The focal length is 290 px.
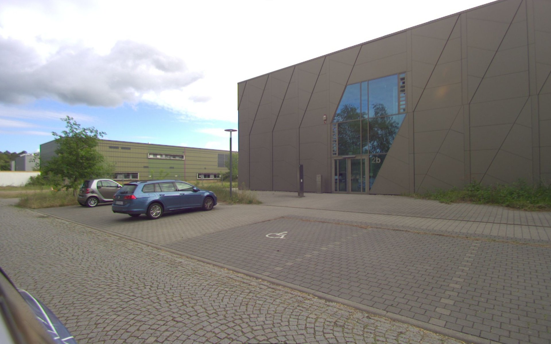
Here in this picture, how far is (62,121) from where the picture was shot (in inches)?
743

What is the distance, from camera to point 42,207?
16394 millimetres

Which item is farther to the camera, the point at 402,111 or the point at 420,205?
the point at 402,111

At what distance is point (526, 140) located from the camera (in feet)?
45.0

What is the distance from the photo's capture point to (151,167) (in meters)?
76.2

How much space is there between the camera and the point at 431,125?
16353mm

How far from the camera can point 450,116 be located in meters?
15.8

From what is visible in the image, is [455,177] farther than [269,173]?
No

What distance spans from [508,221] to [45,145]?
9049cm

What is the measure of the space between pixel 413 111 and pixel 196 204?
13445 millimetres

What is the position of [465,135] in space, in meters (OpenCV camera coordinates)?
(10.36, -1.83, 15.29)

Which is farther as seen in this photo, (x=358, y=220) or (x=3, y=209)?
(x=3, y=209)

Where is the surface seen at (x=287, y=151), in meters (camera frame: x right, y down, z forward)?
(1.32, -1.51, 23.00)

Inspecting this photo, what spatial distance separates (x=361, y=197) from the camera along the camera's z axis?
1673cm

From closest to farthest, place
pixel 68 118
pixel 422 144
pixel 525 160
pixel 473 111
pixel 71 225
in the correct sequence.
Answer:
pixel 71 225 < pixel 525 160 < pixel 473 111 < pixel 422 144 < pixel 68 118

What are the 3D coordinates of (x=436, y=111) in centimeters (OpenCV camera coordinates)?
(935, -327, 1622)

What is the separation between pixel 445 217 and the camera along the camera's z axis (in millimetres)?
9450

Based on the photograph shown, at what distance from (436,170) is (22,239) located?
1808 centimetres

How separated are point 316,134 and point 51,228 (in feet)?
54.4

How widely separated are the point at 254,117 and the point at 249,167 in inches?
172

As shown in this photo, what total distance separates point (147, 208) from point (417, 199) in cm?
1275

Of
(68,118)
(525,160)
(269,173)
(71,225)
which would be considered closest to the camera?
(71,225)

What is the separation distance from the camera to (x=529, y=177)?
537 inches
